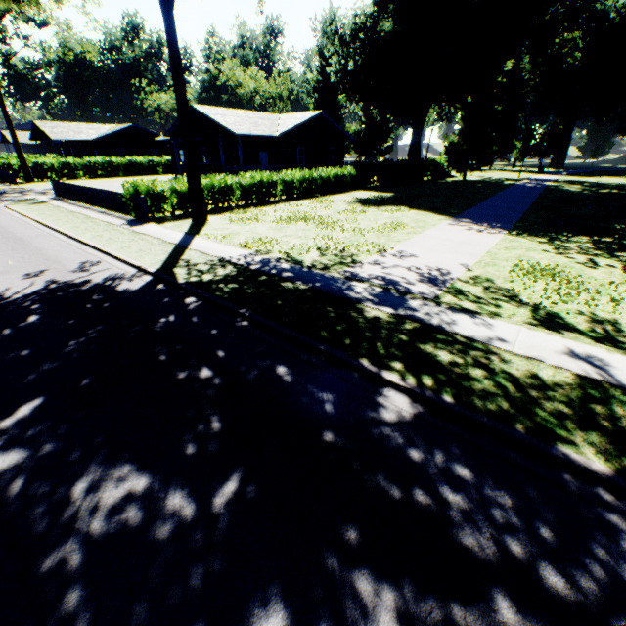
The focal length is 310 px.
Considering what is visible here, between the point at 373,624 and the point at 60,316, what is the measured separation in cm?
808

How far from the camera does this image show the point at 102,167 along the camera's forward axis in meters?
41.1

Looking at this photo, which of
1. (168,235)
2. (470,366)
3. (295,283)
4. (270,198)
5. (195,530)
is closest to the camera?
(195,530)

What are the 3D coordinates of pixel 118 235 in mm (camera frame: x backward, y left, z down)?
(-13398, 8311, -3329)

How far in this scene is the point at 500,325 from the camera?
21.6ft

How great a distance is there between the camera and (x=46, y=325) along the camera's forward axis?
673cm

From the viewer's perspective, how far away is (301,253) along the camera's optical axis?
11.2 metres

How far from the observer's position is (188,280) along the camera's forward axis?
28.9 ft

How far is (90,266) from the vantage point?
33.3 feet

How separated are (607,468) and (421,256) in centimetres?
841

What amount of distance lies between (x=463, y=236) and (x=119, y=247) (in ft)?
46.0

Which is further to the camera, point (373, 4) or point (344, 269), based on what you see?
point (373, 4)

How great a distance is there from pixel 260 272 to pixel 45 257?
26.2 feet

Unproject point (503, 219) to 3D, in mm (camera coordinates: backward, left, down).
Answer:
(-17141, -10418, -5115)

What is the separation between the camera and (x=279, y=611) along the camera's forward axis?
2.56 meters

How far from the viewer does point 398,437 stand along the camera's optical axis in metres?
4.13

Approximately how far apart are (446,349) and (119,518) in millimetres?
5316

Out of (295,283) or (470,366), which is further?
(295,283)

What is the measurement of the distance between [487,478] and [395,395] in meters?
1.57

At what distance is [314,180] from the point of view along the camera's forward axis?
25766 mm

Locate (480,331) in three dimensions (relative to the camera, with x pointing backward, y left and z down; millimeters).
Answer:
(-6371, -3415, 368)

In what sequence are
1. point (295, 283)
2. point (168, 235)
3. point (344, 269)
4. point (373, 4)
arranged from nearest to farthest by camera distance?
point (295, 283)
point (344, 269)
point (168, 235)
point (373, 4)

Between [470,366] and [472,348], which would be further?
[472,348]
